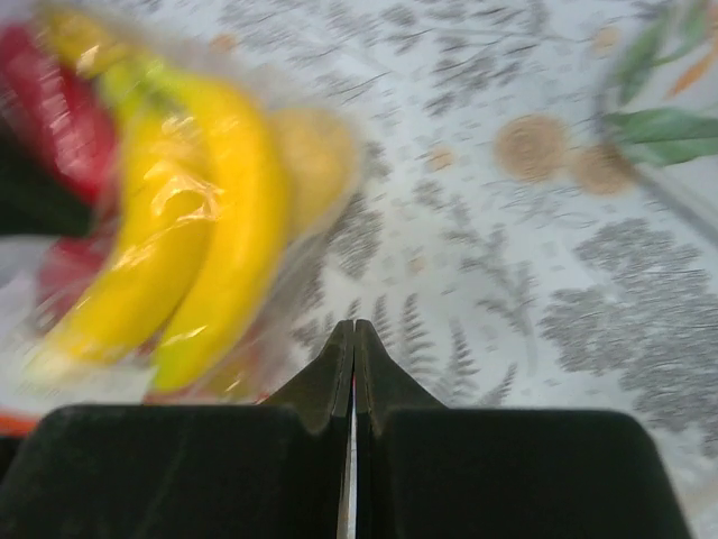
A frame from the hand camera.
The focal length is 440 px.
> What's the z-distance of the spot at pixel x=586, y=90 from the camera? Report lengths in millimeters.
approx. 244mm
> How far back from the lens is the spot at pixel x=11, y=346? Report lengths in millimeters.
approx. 204mm
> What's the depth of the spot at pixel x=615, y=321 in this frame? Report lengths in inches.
approx. 9.4in
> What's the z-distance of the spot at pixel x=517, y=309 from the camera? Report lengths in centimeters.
approx. 25.5cm
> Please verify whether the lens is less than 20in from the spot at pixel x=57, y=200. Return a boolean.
true
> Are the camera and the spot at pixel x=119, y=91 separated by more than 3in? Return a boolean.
true
